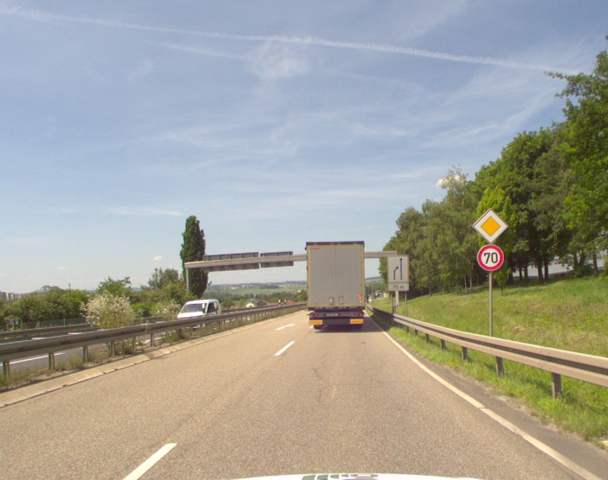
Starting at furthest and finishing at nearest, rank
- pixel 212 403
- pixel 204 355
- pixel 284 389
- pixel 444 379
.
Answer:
pixel 204 355, pixel 444 379, pixel 284 389, pixel 212 403

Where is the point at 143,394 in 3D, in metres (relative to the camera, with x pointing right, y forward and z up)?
(-2.66, 7.83, -2.55)

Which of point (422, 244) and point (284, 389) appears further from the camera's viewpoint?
point (422, 244)

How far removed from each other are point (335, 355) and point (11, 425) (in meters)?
7.76

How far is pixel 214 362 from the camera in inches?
460

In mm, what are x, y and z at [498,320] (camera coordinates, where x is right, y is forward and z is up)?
(8040, 18752, -3277)

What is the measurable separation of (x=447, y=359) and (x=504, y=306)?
44.4 feet

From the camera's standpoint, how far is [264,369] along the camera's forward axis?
10085mm

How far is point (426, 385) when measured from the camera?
7.79m

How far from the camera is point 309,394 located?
7.26 m

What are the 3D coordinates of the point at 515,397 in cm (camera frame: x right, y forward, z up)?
(304, 642, -223)

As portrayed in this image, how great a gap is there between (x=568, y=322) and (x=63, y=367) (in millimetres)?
14158

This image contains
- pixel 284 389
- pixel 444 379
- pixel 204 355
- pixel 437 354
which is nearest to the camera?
pixel 284 389

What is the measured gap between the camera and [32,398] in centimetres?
786

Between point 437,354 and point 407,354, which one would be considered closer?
point 437,354

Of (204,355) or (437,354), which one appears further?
(204,355)

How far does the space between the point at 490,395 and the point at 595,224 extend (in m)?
17.5

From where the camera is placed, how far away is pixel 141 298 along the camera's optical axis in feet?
177

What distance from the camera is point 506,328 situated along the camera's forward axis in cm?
1662

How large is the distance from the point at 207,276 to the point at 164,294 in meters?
9.69

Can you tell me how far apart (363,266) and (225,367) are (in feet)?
34.0

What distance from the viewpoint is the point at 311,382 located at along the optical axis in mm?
8370

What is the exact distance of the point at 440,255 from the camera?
4034 centimetres
